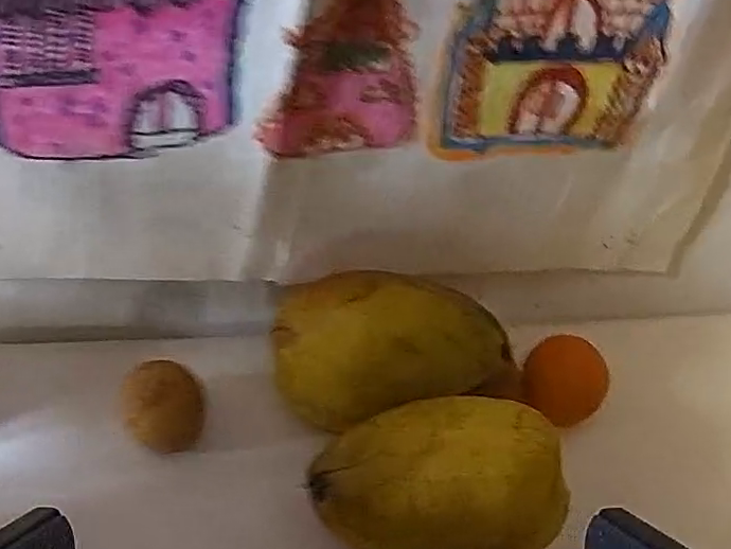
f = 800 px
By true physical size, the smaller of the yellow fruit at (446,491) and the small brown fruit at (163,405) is the small brown fruit.
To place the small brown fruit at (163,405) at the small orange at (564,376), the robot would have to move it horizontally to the right in the image.
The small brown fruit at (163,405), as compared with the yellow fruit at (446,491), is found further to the left in the image.
